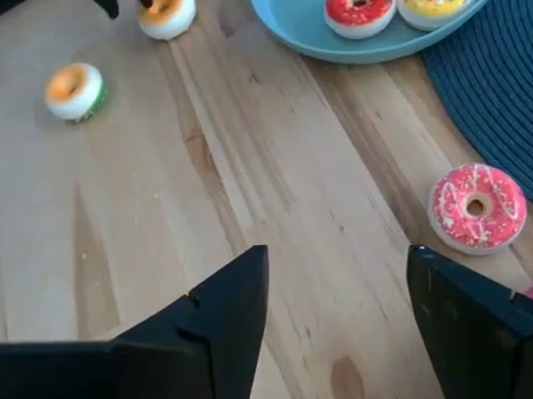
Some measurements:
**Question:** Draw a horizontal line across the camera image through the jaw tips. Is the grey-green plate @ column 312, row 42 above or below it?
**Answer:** In the camera image, the grey-green plate @ column 312, row 42 is above the jaw tips.

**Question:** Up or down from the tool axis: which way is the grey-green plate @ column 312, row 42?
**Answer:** Go up.

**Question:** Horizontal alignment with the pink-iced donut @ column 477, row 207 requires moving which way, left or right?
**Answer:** Right, no doubt.

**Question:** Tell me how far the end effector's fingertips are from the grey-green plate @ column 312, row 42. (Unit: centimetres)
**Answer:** Estimated at 21.0 centimetres.

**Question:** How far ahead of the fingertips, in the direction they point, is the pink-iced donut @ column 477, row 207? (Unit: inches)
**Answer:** Roughly 3.5 inches.

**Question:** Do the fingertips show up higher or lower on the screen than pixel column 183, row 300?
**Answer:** In the camera image, the fingertips appear higher than pixel column 183, row 300.

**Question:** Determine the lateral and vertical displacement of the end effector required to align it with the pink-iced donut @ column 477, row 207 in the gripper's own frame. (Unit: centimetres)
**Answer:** It's 8.0 centimetres right and 2.1 centimetres down.

